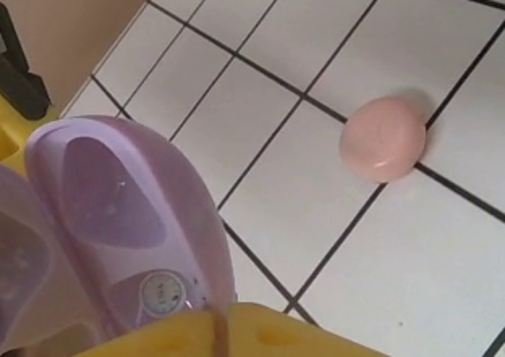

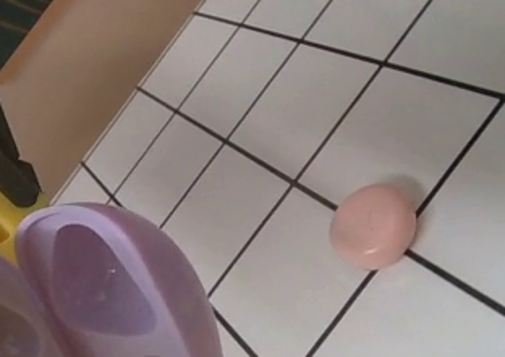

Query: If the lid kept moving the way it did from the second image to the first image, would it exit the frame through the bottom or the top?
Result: The top
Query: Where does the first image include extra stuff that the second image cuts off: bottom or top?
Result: Bottom
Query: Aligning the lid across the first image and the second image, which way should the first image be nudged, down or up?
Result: Down
